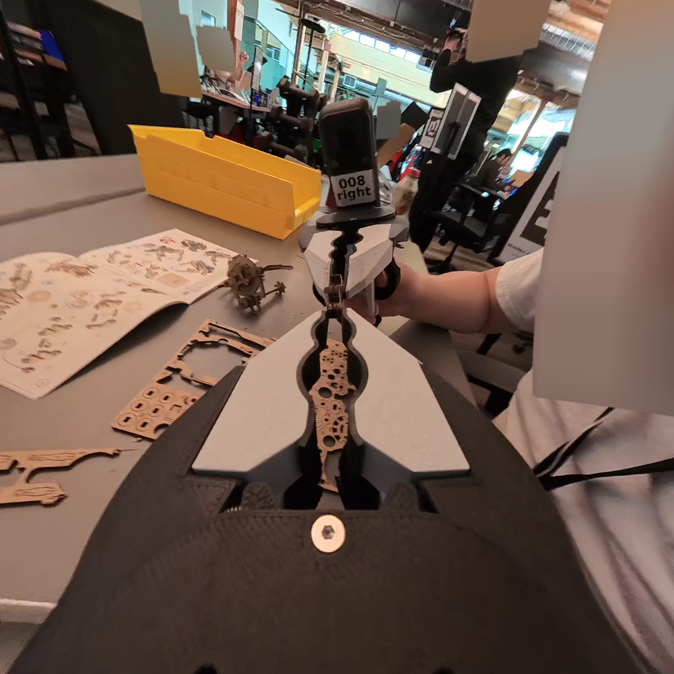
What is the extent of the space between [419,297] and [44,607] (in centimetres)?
37.6

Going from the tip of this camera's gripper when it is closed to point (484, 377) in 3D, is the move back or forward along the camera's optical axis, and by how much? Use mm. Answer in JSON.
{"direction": "forward", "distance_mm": 396}

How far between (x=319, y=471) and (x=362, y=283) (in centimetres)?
13.7

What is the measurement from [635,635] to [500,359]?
6.007ft

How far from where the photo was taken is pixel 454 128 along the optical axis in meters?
1.623

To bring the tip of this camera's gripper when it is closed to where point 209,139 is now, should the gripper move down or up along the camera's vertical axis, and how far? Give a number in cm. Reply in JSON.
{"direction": "up", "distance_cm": 42.3}

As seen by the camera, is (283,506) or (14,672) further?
(283,506)

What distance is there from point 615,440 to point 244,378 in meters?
0.320

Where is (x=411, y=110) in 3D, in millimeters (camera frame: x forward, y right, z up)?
(1086, 285, 869)

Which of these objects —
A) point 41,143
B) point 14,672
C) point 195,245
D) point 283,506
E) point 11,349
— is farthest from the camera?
point 41,143

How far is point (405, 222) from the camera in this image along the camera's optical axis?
0.750ft

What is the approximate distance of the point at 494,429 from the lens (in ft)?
0.240

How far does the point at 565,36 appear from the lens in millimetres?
4000

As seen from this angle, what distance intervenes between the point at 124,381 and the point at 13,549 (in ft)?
0.356

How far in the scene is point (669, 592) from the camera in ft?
0.616

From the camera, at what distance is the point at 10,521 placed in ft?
0.467

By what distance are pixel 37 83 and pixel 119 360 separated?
2.578 meters

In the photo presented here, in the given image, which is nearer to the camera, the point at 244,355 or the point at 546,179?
the point at 244,355

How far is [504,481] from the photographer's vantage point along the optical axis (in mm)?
62

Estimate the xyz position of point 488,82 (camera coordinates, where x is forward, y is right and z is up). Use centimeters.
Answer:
(151.4, 80.9, 136.2)

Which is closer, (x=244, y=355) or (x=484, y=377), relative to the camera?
(x=244, y=355)

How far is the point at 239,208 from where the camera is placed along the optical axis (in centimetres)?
50.7

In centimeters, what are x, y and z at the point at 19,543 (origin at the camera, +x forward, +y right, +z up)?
(13.7, -15.4, -10.0)

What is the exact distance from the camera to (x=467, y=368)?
558mm

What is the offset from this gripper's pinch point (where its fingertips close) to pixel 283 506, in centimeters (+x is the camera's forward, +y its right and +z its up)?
(2.9, -3.4, -12.3)

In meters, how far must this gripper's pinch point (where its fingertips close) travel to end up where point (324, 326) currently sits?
0.030

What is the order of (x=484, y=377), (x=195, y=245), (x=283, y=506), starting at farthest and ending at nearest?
(x=484, y=377) → (x=195, y=245) → (x=283, y=506)
